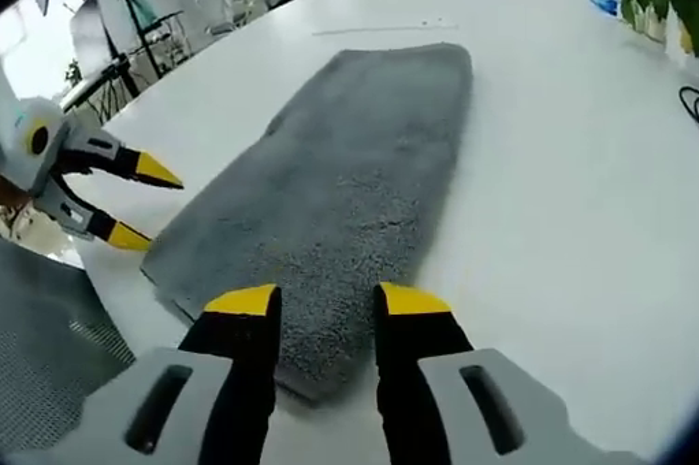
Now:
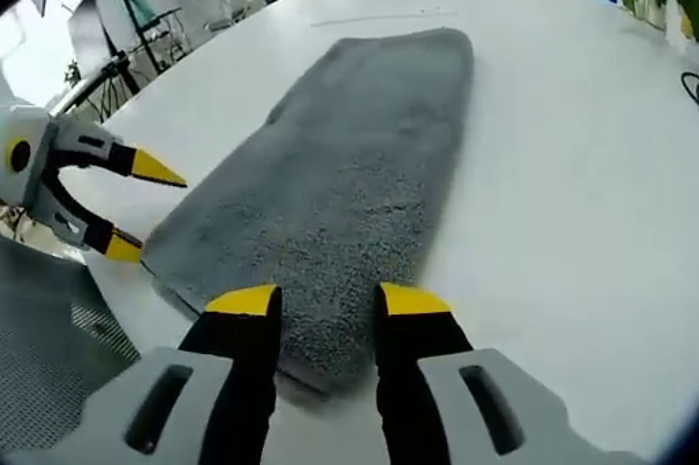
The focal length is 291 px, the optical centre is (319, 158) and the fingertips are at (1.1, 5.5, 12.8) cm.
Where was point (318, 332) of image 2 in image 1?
[309, 344]
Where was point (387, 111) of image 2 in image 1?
[386, 127]
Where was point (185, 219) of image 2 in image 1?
[183, 231]
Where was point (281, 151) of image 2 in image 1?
[280, 162]
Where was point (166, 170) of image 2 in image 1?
[167, 172]
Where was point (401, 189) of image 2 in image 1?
[396, 206]
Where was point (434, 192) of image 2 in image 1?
[428, 208]
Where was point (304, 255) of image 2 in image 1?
[300, 268]
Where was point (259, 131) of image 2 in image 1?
[258, 143]
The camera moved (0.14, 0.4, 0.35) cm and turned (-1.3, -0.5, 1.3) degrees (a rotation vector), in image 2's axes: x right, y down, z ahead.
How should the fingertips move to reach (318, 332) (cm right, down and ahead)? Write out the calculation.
Same point in image 1: (309, 344)
Lens distortion: too large to triangulate
Depth by eye ≈ 11.6 cm
Right of the camera ≈ 0.0 cm
Down from the camera ≈ 8.0 cm
From the fingertips = (right, down, depth) − fingertips = (0.0, 8.0, 11.6) − (1.1, 5.5, 12.8) = (-1.1, 2.5, -1.2) cm
Would closing now pinch that exact spot? no
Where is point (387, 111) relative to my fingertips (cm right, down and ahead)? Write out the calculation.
Same point in image 1: (386, 127)
Lens distortion: small
Corrected for the turn = (386, 127) rotated by (1.3, 0.5, -1.3) degrees = (388, 119)
Disparity in y = 119 − 111 = 8 px, too small to triangulate
Depth by eye ≈ 23.0 cm
Right of the camera ≈ 5.6 cm
Down from the camera ≈ -3.8 cm
From the fingertips = (right, down, depth) − fingertips = (5.6, -3.8, 23.0) − (1.1, 5.5, 12.8) = (4.5, -9.3, 10.2) cm
Would closing now pinch that exact spot? no
